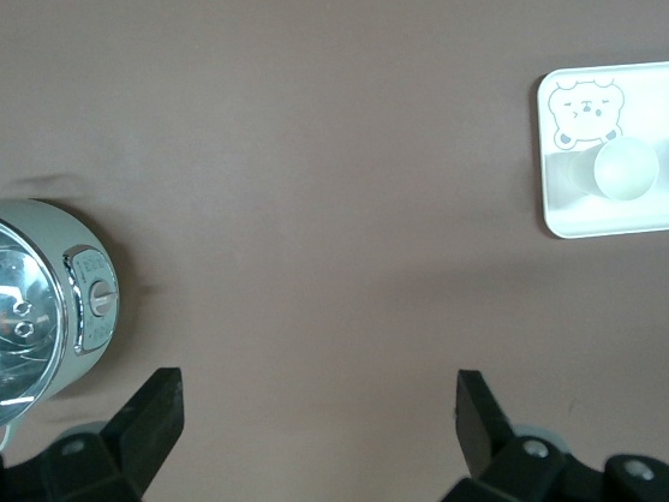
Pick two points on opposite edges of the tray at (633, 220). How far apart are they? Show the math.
Physical span ≈ 22.2 cm
Edge pixels: (630, 65), (642, 231)
Apparent span = sqrt((642 - 630)^2 + (231 - 65)^2) = 166 px
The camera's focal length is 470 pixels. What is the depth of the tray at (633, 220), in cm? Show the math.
Depth = focal length * physical span / apparent span = 470 * 22.2 / 166 = 62.9 cm
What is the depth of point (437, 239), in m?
0.620
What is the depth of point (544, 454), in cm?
10.3
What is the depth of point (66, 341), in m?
0.486
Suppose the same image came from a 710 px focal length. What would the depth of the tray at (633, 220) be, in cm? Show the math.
Depth = focal length * physical span / apparent span = 710 * 22.2 / 166 = 95.0 cm
